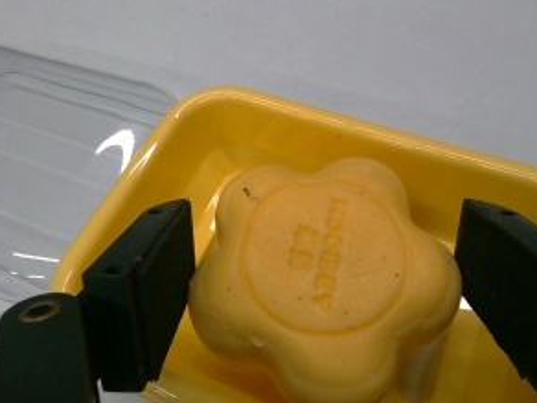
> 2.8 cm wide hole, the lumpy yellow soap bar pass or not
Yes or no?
no
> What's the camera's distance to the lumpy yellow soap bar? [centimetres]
Maybe 8.7 cm.
